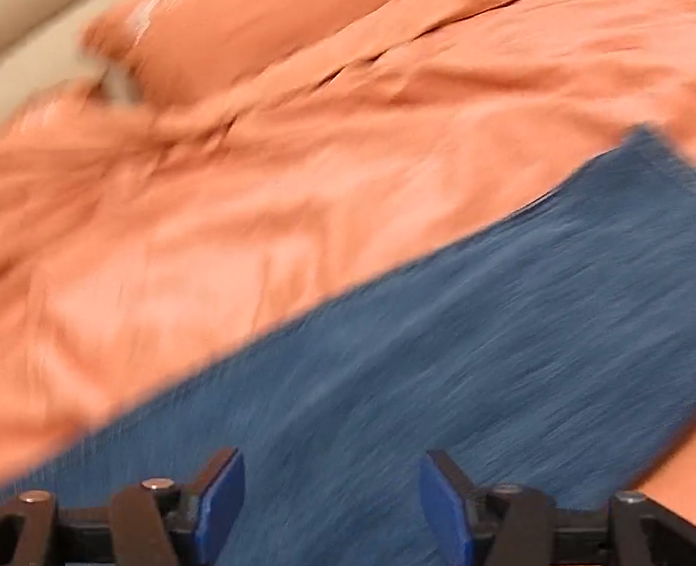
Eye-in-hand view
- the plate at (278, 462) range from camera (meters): not in view
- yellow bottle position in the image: not in the image
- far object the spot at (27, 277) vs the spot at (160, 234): spot at (27, 277)
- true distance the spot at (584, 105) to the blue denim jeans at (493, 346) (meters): 0.22
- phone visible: no
